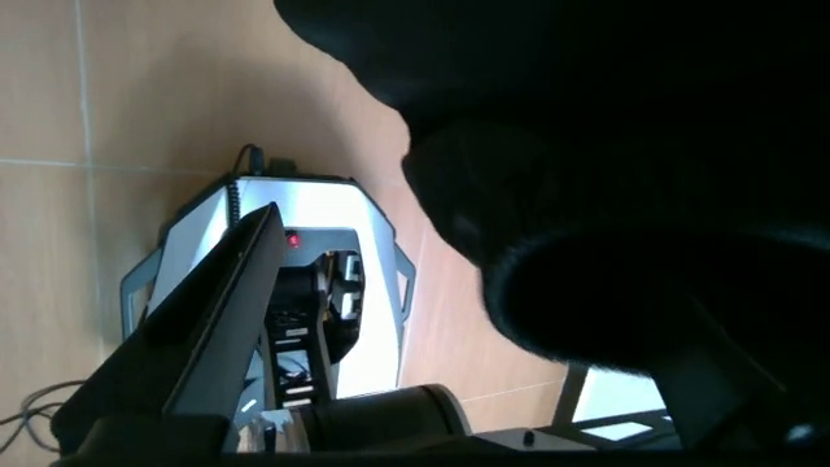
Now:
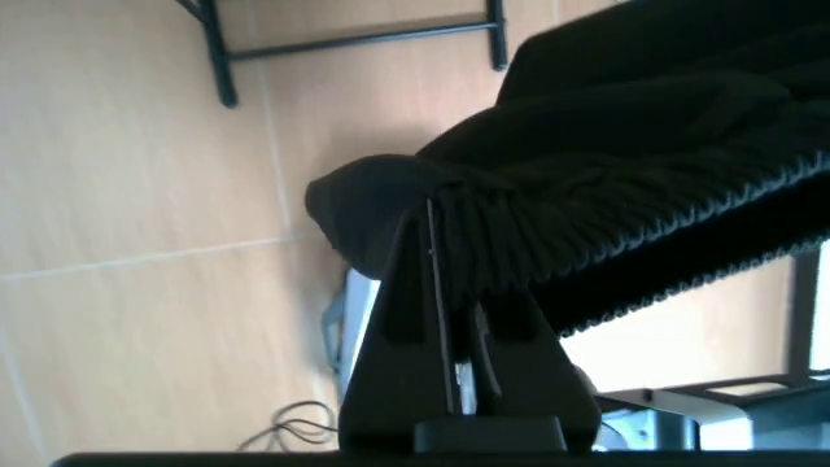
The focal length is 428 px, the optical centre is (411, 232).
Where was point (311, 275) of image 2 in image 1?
[116, 221]
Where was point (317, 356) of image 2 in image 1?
[105, 325]
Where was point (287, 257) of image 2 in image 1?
[81, 191]
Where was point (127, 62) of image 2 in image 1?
out of view
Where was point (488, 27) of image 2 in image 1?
out of view
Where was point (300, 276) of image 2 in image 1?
[98, 220]
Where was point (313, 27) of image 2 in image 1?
out of view
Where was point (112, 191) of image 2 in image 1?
out of view
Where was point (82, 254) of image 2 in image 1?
out of view
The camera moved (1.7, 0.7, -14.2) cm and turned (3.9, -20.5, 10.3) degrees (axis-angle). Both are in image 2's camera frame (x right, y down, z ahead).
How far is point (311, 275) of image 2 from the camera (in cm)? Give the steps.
Match in image 1: (116, 221)
Lens distortion: small
Corrected for the turn = (116, 221) rotated by (-3.9, 20.5, -10.3) degrees = (307, 282)
Parallax in y = 282 - 275 = 7 px, too small to triangulate
Depth: about 124.3 cm
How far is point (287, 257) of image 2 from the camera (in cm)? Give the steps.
Match in image 1: (81, 191)
Lens distortion: small
Corrected for the turn = (81, 191) rotated by (-3.9, 20.5, -10.3) degrees = (279, 262)
Parallax in x = 279 - 287 = -8 px, too small to triangulate
Depth: about 122.4 cm
